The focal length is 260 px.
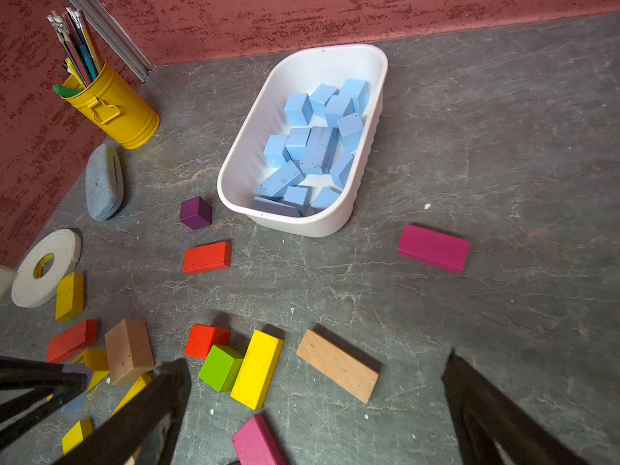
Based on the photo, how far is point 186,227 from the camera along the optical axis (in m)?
0.385

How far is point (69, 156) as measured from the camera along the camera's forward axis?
1.920ft

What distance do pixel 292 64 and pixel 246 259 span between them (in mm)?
264

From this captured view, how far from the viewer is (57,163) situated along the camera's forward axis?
1.865ft

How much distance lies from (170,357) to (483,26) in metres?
0.602

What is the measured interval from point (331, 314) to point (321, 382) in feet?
0.193

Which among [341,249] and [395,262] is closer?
[395,262]

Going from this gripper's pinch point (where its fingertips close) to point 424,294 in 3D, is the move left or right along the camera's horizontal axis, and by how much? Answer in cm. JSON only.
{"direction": "right", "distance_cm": 10.9}

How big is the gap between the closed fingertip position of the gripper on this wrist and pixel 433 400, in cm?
17.8

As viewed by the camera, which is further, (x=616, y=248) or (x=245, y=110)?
(x=245, y=110)

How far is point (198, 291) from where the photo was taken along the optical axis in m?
0.333

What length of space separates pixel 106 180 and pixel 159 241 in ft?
0.503

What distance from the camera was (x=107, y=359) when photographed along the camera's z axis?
32.4cm

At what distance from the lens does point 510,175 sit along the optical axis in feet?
0.891

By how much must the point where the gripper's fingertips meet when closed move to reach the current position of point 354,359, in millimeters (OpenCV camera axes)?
(38, 57, 138)

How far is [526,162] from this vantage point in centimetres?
27.2

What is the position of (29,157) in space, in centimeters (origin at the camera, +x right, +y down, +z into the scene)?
(-56.4, -14.1, 52.8)

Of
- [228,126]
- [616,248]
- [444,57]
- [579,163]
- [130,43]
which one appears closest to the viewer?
[616,248]

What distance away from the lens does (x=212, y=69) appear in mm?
552

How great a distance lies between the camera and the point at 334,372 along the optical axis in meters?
0.235

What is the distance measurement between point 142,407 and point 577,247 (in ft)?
1.068

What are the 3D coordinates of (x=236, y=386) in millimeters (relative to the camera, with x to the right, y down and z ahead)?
(-71, 139, 255)

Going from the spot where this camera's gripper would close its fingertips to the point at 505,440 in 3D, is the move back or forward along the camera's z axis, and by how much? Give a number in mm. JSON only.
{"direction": "back", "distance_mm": 29}

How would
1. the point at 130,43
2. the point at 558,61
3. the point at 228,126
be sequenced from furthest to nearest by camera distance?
1. the point at 130,43
2. the point at 228,126
3. the point at 558,61

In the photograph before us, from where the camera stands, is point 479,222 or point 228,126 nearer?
point 479,222

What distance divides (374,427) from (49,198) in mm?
740

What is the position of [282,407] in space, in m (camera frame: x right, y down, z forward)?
(-0.026, 0.154, 0.250)
